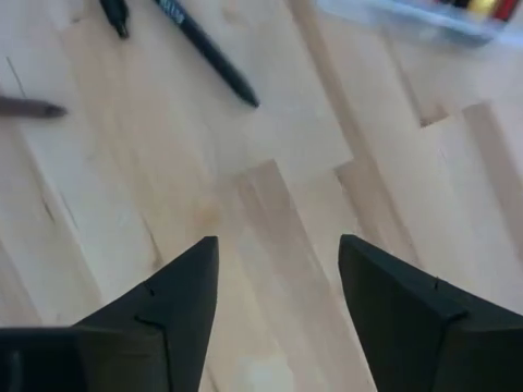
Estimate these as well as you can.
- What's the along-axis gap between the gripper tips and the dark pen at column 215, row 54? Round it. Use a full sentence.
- In the gripper's forward direction, the gap from the tips to the dark pen at column 215, row 54 measures 13 cm.
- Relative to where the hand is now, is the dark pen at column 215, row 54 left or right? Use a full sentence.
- To grasp the dark pen at column 215, row 54, the jaws have to slide left.
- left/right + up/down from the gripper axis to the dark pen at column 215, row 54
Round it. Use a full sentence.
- The sideways and vertical offset from the gripper's axis to the dark pen at column 215, row 54 is 3 cm left and 6 cm up.
